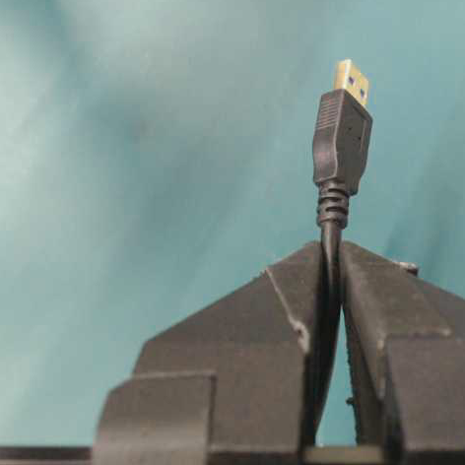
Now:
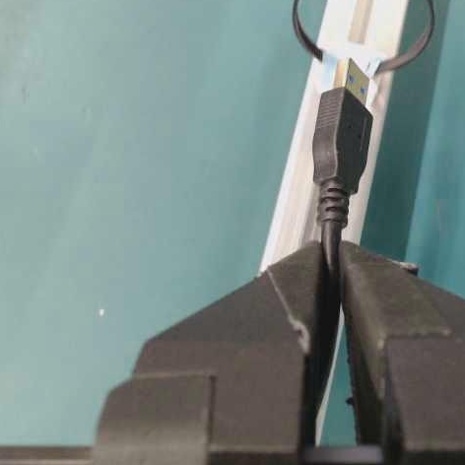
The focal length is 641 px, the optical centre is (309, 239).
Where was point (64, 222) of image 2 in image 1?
hidden
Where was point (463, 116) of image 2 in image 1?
out of view
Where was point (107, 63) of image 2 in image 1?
hidden
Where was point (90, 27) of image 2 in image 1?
hidden
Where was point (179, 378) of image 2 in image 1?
on the gripper
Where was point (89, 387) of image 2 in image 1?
out of view
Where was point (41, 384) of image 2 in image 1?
out of view
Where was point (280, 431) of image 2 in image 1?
on the gripper
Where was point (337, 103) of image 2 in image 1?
moved
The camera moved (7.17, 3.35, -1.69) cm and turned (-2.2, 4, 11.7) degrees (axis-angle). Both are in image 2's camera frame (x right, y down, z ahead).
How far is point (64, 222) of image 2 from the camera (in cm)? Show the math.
Same point in image 1: hidden, so can't triangulate
Depth ≈ 22.4 cm
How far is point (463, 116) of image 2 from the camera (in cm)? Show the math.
Same point in image 1: out of view, so can't triangulate
Depth ≈ 25.8 cm
